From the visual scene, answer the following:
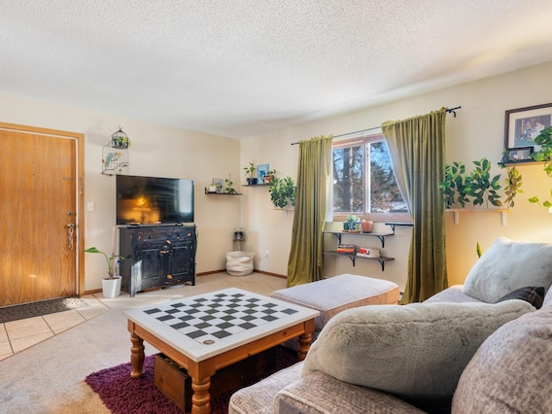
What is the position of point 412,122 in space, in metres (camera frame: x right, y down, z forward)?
(1.51, -0.93, 3.55)

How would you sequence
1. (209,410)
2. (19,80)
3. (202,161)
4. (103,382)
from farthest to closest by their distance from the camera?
(202,161), (19,80), (103,382), (209,410)

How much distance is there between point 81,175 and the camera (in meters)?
4.07

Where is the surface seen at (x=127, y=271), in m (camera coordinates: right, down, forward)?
(-1.91, 0.83, 4.10)

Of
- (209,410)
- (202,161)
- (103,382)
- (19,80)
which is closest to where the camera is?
(209,410)

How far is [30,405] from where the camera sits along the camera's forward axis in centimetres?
178

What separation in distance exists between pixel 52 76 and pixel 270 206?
3336mm

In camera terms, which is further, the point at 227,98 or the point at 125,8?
the point at 227,98

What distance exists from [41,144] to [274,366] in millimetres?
3771

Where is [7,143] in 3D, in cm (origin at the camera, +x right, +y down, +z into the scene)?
(-307, -73, 362)

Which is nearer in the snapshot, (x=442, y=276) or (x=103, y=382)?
(x=103, y=382)

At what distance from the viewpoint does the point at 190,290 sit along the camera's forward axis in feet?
14.2

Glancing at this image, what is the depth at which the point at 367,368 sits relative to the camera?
0.70 m

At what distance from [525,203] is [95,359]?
12.6 ft

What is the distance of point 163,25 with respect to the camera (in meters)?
2.27

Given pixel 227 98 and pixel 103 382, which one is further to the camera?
pixel 227 98

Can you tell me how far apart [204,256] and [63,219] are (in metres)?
2.12

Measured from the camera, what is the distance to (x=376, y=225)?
4.02 meters

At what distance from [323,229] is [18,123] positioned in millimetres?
3900

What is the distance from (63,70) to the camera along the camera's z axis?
2958 mm

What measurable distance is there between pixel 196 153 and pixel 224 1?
3.44 meters

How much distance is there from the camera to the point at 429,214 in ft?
10.9

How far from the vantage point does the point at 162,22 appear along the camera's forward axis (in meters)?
2.23
